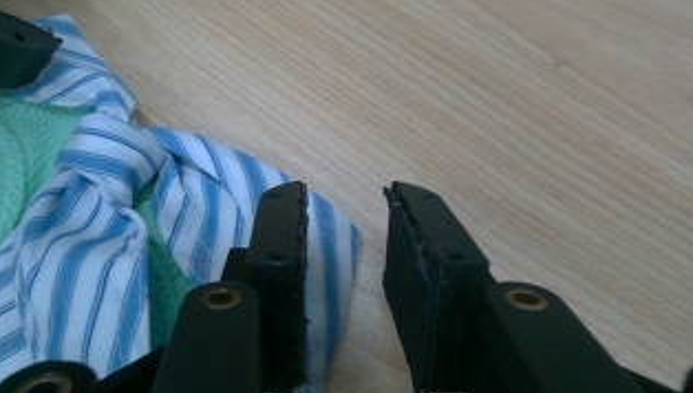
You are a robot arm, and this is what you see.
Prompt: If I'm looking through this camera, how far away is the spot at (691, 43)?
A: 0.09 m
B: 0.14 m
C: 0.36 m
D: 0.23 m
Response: B

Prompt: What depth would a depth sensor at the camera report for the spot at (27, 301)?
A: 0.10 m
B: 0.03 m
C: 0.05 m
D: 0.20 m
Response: A

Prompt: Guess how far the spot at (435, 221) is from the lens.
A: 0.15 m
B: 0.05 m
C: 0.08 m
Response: C

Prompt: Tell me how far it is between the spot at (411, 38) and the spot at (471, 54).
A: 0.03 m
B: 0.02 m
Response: B

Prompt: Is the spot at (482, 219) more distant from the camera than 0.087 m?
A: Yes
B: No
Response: A

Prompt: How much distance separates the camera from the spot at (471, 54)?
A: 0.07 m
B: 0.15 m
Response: B

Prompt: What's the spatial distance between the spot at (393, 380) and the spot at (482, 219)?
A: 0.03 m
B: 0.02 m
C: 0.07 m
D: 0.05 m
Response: D

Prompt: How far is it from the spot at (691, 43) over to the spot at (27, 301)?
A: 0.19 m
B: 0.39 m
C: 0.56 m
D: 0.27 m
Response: A

